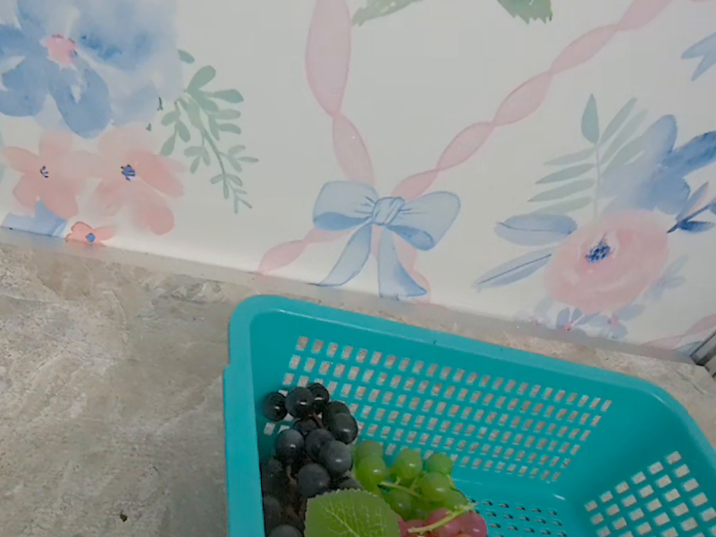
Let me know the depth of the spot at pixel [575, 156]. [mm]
605 mm

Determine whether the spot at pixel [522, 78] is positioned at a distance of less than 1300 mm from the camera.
yes

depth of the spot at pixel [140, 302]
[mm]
459 mm

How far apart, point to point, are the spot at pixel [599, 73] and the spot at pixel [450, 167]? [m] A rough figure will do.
0.13 m

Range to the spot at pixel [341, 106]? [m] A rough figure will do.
0.51 m

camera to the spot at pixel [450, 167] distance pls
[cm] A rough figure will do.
57 cm

